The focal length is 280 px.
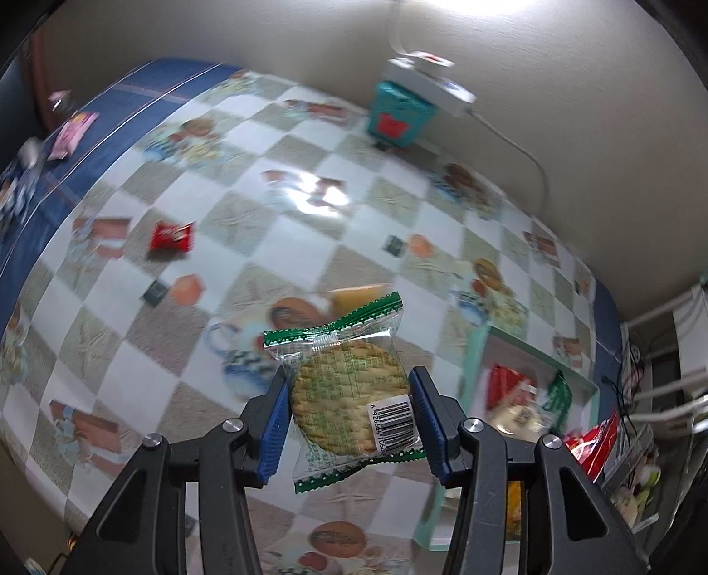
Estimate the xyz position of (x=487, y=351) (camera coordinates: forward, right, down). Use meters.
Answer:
(0.278, 0.148, 0.069)

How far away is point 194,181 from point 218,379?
212 mm

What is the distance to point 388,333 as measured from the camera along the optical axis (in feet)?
0.401

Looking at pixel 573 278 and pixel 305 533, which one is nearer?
pixel 305 533

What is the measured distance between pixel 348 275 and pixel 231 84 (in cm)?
39.1

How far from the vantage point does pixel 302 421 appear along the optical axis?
3.81 inches

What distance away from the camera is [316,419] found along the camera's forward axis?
0.097 meters

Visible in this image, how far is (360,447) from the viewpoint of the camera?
9.4cm

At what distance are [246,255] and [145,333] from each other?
11.8 cm

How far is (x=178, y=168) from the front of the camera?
25.6 cm

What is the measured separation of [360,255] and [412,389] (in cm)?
19.1

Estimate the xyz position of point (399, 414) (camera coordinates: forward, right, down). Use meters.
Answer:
(0.102, 0.018, 0.051)

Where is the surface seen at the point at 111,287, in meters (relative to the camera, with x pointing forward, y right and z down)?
(0.188, -0.226, -0.004)

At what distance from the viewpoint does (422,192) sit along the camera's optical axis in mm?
349

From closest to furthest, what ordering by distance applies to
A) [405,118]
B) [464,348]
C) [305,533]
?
[305,533] < [464,348] < [405,118]

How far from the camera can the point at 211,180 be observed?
0.262m

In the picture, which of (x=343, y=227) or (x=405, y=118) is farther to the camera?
(x=405, y=118)

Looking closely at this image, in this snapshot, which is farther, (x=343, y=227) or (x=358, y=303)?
(x=343, y=227)

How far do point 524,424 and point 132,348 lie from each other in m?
0.345

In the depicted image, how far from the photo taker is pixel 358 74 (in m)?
0.349

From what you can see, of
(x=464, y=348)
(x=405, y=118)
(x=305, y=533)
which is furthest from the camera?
(x=405, y=118)

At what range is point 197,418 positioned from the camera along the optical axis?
177 millimetres

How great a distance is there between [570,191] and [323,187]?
0.425 meters
